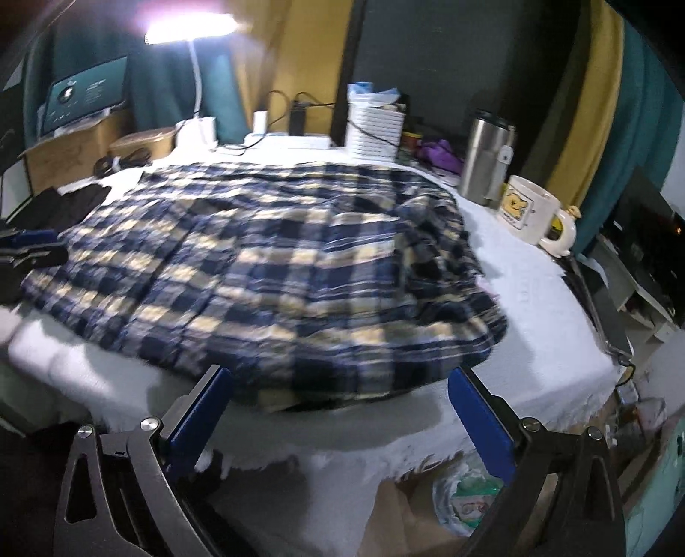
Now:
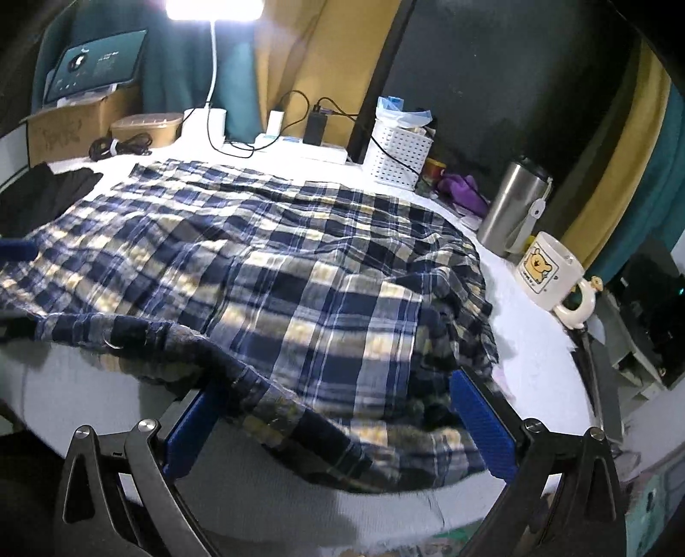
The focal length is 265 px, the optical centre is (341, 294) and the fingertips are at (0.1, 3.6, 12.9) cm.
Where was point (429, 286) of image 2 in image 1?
[404, 214]
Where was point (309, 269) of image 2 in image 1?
[305, 214]
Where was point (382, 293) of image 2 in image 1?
[365, 221]
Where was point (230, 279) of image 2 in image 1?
[243, 232]
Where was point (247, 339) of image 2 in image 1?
[261, 268]
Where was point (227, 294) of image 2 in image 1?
[242, 242]
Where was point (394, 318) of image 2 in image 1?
[375, 233]
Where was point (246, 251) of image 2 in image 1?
[254, 212]
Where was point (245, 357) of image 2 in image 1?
[262, 279]
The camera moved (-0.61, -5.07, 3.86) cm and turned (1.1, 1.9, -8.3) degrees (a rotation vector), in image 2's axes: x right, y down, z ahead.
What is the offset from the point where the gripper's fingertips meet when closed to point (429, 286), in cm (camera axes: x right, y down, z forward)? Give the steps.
In image 1: (404, 214)
Lens distortion: small
Corrected for the turn = (404, 214) rotated by (-1.1, -1.9, 8.3) degrees = (405, 229)
Shift in y = 229 - 286 = -57 px
Pixels from centre = 229 - 294 = -65 px
Depth = (focal length × move down - pixels from centre × move ahead) / shift = (265 × (-5.07) - (-65) × 3.86) / (-57) = (-1343.55 - (-250.9)) / (-57) = -1092.65 / (-57) = 19.2 cm
Right of the camera ≈ 6.6 cm
Down from the camera ≈ -0.6 cm
Offset = (right, down, depth) - fingertips = (6.6, -0.6, 19.2) - (0.1, 3.6, 12.9) = (6.5, -4.2, 6.3) cm
Would closing now pinch that exact spot? no
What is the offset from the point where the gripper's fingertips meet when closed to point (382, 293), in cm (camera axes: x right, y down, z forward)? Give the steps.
In image 1: (365, 221)
Lens distortion: small
Corrected for the turn = (365, 221) rotated by (-1.1, -1.9, 8.3) degrees = (366, 230)
Shift in y = 230 - 293 = -63 px
Pixels from centre = 230 - 294 = -64 px
Depth = (focal length × move down - pixels from centre × move ahead) / shift = (265 × (-5.07) - (-64) × 3.86) / (-63) = (-1343.55 - (-247.04)) / (-63) = -1096.51 / (-63) = 17.4 cm
Right of the camera = (x - centre x) × depth / focal length = (382 - 341) × 17.4 / 265 = 2.7 cm
Down from the camera = (y - centre y) × depth / focal length = (293 - 294) × 17.4 / 265 = -0.1 cm
Offset = (right, down, depth) - fingertips = (2.7, -0.1, 17.4) - (0.1, 3.6, 12.9) = (2.6, -3.7, 4.5) cm
Would closing now pinch that exact spot? no
